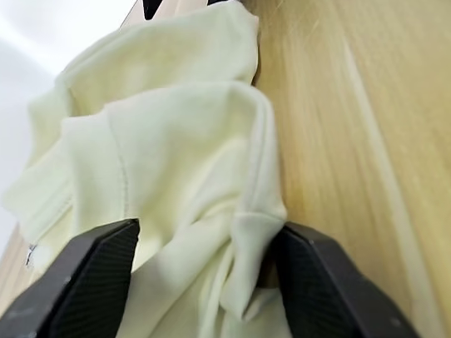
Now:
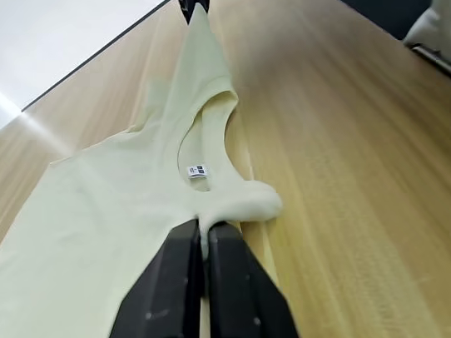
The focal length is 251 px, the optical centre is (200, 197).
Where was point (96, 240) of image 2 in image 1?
hidden
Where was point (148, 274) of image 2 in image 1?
on the gripper
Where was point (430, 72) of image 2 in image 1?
out of view
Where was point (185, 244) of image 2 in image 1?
on the gripper
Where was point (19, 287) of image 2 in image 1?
hidden
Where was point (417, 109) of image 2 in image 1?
out of view
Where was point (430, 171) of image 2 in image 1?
out of view
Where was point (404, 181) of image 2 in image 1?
out of view
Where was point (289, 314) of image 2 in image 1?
on the gripper
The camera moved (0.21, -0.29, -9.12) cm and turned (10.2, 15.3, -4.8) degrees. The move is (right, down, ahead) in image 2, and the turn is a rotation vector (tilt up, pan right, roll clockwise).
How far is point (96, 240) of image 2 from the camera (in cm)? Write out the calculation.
Match in image 1: hidden, so can't triangulate
Estimated depth ≈ 19.8 cm
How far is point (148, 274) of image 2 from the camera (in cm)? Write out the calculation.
Match in image 1: it moves with the camera, so can't triangulate
Estimated depth ≈ 6.8 cm
